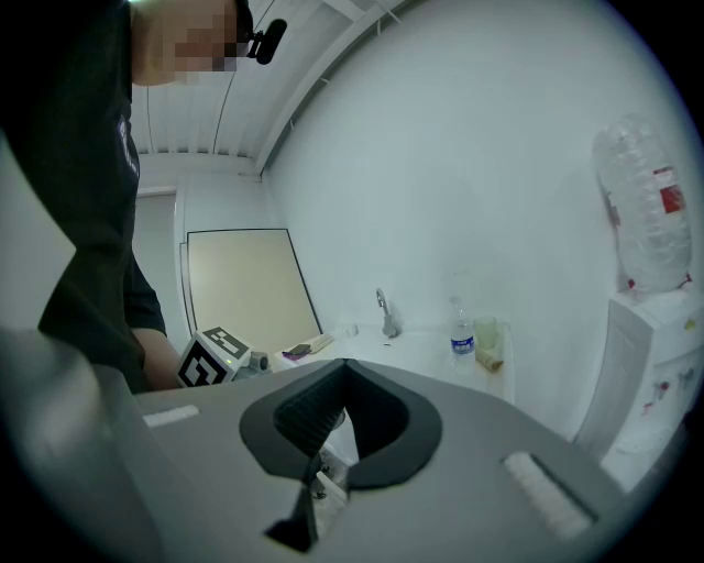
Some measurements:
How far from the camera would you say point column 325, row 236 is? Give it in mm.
~1189 mm.

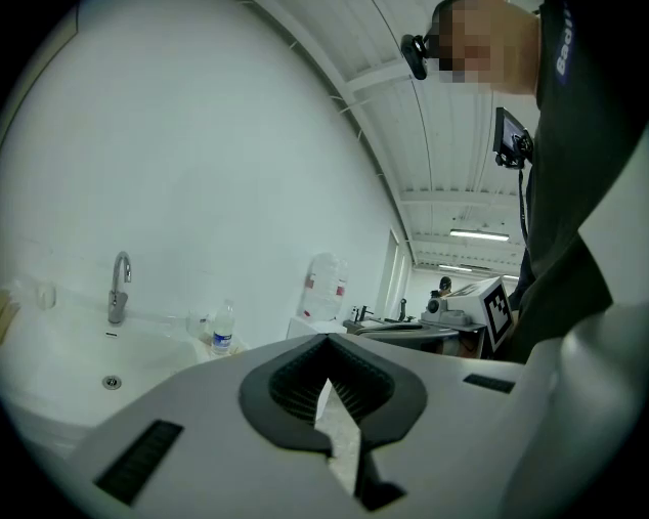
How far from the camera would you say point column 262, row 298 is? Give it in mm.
~835 mm.

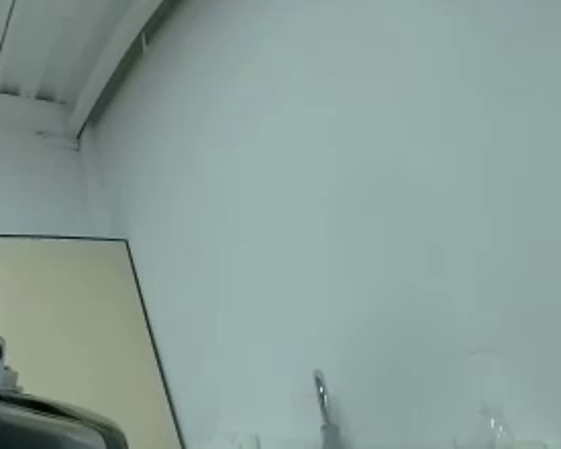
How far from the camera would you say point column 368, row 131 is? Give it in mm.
~835 mm.

